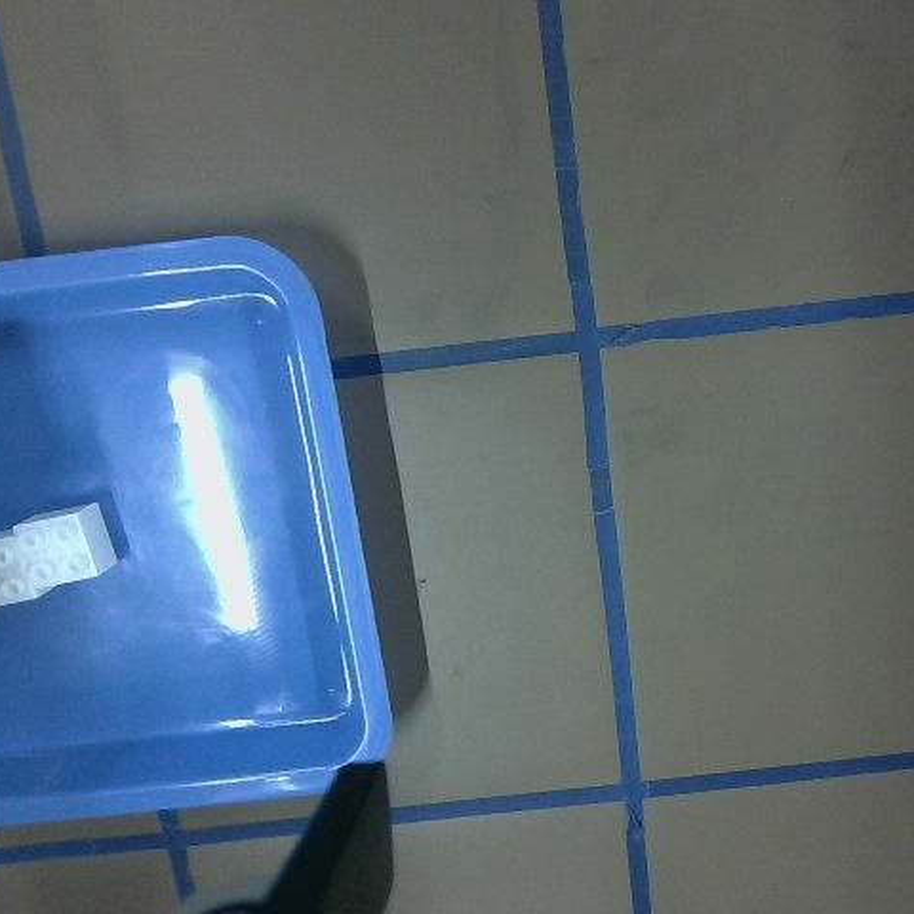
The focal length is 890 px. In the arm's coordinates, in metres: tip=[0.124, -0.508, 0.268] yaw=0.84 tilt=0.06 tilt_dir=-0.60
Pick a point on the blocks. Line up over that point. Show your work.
Blocks: at (42, 556)
Going straight down, the gripper lands at: (608, 482)
Gap right in the image: about -0.265 m
Gap up in the image: about -0.024 m
Image right, in the arm's axes = (cos(yaw), sin(yaw)) = (cos(0.84), sin(0.84)) = (0.667, 0.745)
Image up, in the arm's axes = (-sin(yaw), cos(yaw)) = (-0.745, 0.667)
Move = gap right * image right + gap up * image up = -0.265 * (0.667, 0.745) + (-0.024) * (-0.745, 0.667) = (-0.159, -0.213) m
New position = tip + move = (0.124, -0.508) + (-0.159, -0.213) = (-0.035, -0.721) m
Distance to move = sqrt((-0.159)^2 + (-0.213)^2) = 0.266 m
Lined up to begin with (within 0.02 m)? 0.266 >= 0.02, so no
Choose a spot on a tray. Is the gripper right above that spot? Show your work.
Tray: at (259, 629)
Going straight down, the gripper lands at: (608, 482)
Gap right in the image: about -0.176 m
Gap up in the image: about -0.070 m
Image right, in the arm's axes = (cos(yaw), sin(yaw)) = (cos(0.84), sin(0.84)) = (0.667, 0.745)
Image up, in the arm's axes = (-sin(yaw), cos(yaw)) = (-0.745, 0.667)
Move = gap right * image right + gap up * image up = -0.176 * (0.667, 0.745) + (-0.070) * (-0.745, 0.667) = (-0.065, -0.178) m
New position = tip + move = (0.124, -0.508) + (-0.065, -0.178) = (0.059, -0.686) m
Distance to move = sqrt((-0.065)^2 + (-0.178)^2) = 0.189 m
Lined up (within 0.02 m)? 0.189 >= 0.02, so no
